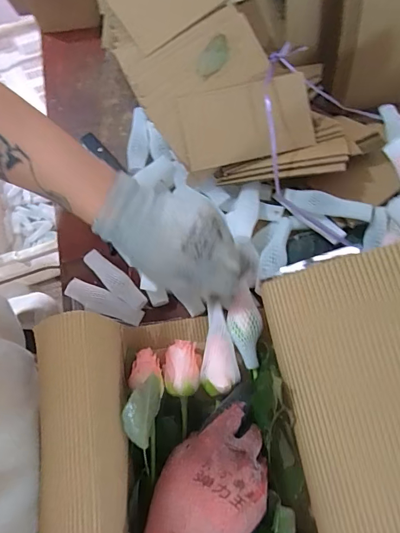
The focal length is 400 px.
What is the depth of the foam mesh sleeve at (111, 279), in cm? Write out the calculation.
Edge pixels: (85, 256), (145, 305)
Actual span ≈ 9.0 cm
Span in pixels = √((145 - 85)² + (305 - 256)²) = 77 px
Distance from the camera = focal length · actual span / span in pixels = 400 · 9.0 / 77 = 46.8 cm
